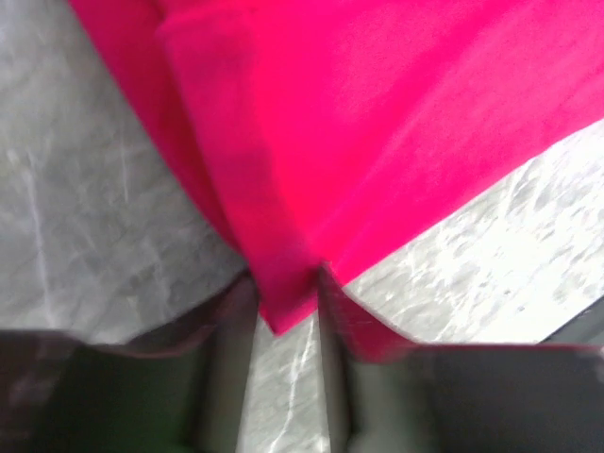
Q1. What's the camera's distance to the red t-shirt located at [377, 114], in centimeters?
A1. 14.1 centimeters

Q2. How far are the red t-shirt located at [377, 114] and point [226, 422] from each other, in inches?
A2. 4.5 inches

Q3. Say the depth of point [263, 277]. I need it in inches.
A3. 5.7 inches

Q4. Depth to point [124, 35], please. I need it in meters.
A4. 0.092 meters

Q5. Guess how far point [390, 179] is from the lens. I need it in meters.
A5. 0.159 meters

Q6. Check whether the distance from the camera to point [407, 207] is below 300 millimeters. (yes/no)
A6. Yes

